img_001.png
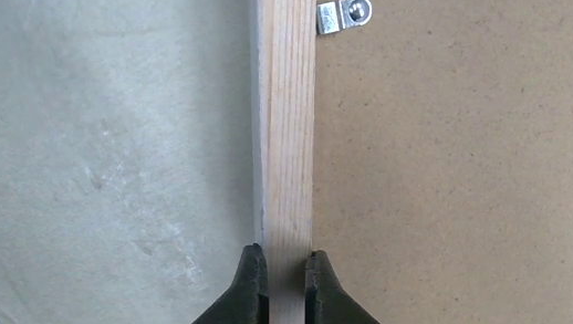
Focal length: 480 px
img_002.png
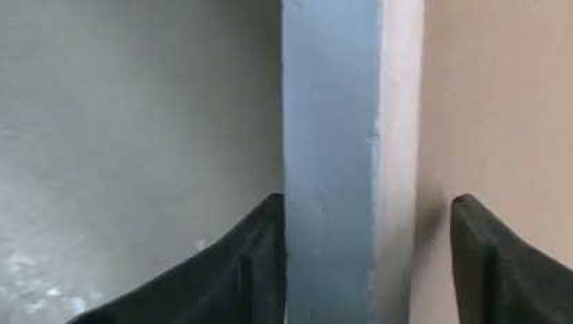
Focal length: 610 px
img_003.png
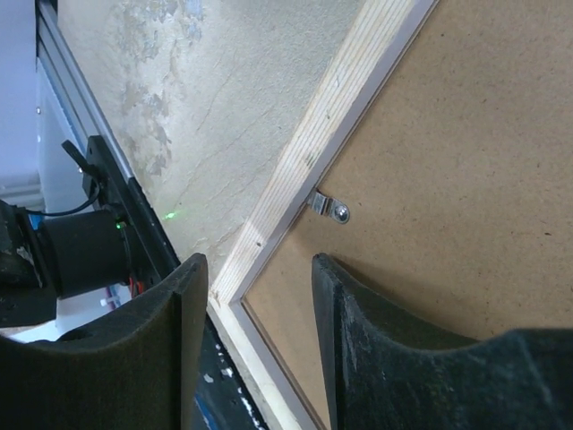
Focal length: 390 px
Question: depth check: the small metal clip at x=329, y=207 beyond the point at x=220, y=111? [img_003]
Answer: No.

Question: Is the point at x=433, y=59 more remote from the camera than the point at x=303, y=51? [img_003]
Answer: No.

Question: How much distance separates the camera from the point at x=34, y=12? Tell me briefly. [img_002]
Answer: About 25.2 cm.

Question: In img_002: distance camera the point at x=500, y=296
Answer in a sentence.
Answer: I'd estimate 8.9 cm.

